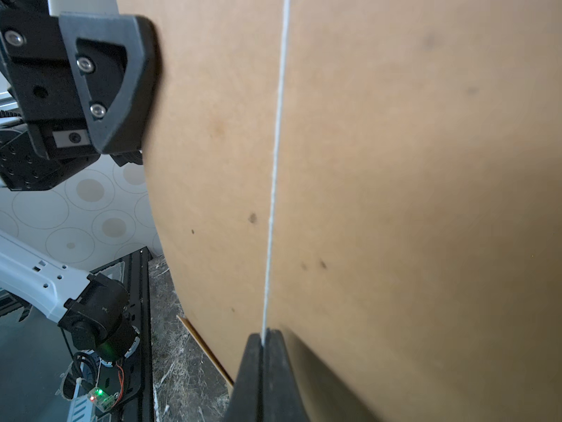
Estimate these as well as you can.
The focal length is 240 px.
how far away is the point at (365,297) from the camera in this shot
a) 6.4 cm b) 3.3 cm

a)

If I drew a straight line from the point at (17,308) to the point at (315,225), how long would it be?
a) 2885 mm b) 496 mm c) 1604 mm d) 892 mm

d)

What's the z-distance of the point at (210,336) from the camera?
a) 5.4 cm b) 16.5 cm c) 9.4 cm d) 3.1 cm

b)

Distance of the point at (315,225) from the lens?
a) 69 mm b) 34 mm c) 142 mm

a)

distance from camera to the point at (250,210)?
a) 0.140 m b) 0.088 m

b)

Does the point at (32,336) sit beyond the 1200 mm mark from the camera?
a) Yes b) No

b)

